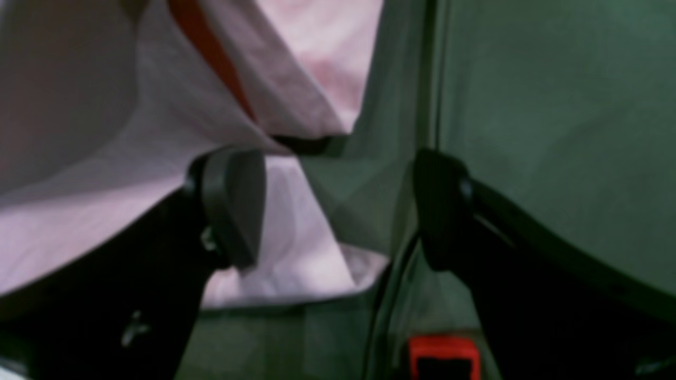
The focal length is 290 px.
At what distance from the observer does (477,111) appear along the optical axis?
0.110 metres

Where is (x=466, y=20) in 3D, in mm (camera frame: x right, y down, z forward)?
(47, -63, 107)

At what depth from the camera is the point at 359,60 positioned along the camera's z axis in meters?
0.104

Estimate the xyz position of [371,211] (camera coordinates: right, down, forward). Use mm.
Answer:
(13, 9, 120)

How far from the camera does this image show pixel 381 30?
0.110 meters

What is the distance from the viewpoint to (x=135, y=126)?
12.3cm

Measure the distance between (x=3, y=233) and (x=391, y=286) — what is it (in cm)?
18.0

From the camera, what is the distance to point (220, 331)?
134mm

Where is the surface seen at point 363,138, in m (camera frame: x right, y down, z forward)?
(0.010, -0.021, 0.116)

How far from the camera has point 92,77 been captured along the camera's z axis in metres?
0.122

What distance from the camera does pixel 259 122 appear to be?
106mm

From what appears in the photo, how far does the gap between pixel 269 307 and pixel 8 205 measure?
13.0 centimetres

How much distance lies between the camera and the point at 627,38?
102 millimetres

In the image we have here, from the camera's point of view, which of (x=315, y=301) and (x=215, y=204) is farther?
(x=315, y=301)

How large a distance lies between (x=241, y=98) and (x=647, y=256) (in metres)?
0.163

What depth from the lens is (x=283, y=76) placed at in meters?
0.085

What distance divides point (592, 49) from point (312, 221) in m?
0.122

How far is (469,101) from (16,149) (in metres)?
0.198

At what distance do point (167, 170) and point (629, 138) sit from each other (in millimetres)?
182

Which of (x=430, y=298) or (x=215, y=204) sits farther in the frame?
(x=430, y=298)
